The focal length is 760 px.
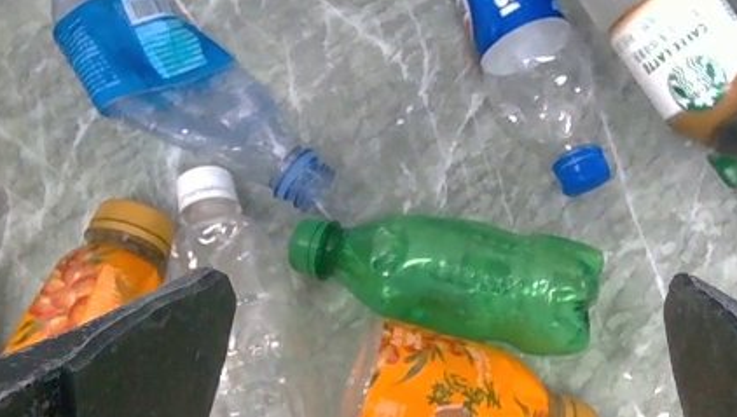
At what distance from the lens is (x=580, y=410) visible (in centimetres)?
35.0

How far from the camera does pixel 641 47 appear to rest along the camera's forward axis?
1.019 feet

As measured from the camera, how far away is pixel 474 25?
44.6cm

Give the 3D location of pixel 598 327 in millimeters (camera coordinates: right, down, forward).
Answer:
(127, 66, 403)

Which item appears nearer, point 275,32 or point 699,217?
point 699,217

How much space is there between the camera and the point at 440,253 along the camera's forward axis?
0.368 metres

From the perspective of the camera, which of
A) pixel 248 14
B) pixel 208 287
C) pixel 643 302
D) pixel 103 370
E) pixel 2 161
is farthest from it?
pixel 248 14

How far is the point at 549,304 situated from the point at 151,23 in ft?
0.887

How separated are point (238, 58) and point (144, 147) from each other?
0.079 m

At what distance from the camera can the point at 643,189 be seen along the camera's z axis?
1.430ft

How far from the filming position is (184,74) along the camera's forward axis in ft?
1.471

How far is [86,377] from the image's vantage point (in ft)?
0.330

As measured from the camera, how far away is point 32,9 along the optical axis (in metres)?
0.501

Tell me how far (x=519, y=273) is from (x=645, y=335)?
99 mm

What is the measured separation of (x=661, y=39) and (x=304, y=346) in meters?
0.220

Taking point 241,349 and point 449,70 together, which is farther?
point 449,70

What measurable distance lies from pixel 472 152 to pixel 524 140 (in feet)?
0.109

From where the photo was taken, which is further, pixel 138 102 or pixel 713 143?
pixel 138 102

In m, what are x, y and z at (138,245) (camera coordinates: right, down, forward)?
(-0.110, 0.018, 0.389)

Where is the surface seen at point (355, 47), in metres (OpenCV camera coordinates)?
(-0.007, -0.102, 0.482)

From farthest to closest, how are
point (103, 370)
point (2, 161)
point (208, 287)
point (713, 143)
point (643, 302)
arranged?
point (2, 161) > point (643, 302) > point (713, 143) > point (208, 287) > point (103, 370)

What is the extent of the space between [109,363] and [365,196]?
337mm

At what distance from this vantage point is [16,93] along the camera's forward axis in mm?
475
